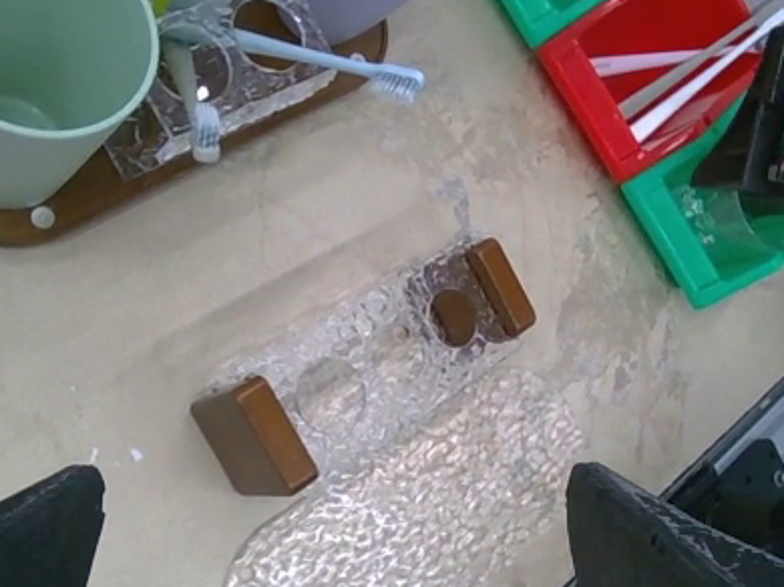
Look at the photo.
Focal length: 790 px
<question>Side offset from my fingertips to the pale toothbrush @ x=306, y=57, in cm? Count right as positive.</question>
<answer>-2.3</answer>
<question>Robot, how far forward along the gripper's axis is the pale toothbrush @ x=306, y=57 from your fingertips, in cm?</question>
<answer>27.5</answer>
